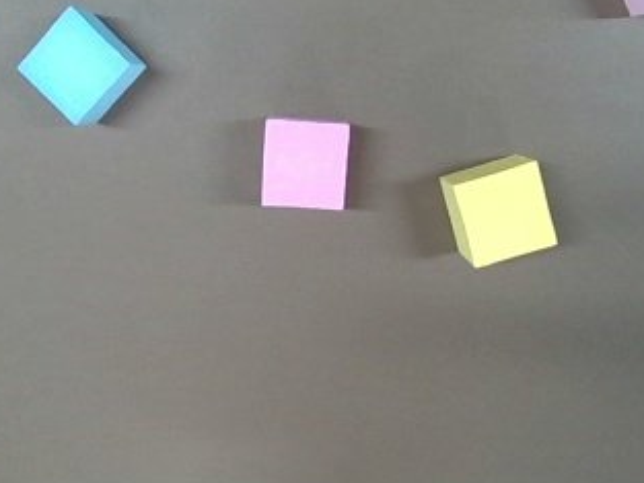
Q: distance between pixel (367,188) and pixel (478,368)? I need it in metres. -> 0.175 metres
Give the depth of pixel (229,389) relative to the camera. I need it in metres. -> 0.666 metres
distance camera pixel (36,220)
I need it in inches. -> 25.1 inches
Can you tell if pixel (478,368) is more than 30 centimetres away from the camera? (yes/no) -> Yes
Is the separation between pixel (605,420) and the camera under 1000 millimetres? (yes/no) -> Yes
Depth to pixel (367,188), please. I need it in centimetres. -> 63.6 centimetres
